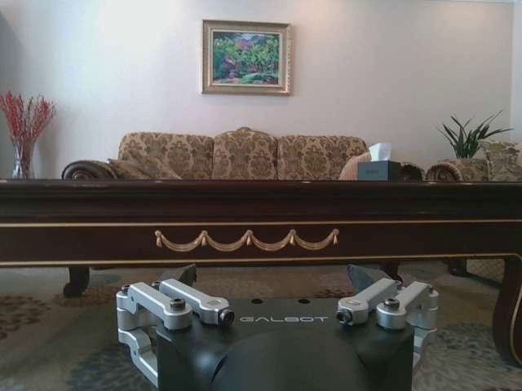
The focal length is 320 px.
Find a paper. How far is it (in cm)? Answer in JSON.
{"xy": [379, 151], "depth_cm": 119.8}
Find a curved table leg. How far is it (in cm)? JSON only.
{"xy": [508, 309], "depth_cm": 86.9}
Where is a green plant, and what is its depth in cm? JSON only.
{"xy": [465, 142], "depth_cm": 275.9}
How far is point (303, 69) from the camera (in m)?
2.902
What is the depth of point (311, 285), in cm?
160.3
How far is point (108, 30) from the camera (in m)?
2.764
